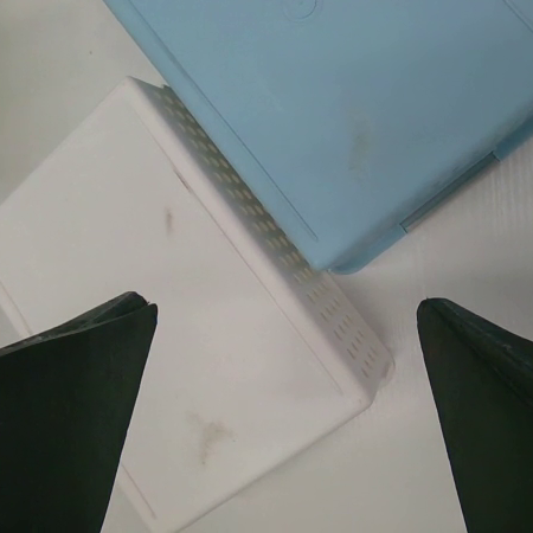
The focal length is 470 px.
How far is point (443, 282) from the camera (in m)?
0.344
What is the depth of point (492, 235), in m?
0.334
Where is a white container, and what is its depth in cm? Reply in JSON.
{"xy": [264, 361], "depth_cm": 29.2}
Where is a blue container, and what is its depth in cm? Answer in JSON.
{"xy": [357, 89], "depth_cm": 27.3}
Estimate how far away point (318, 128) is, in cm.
27.9
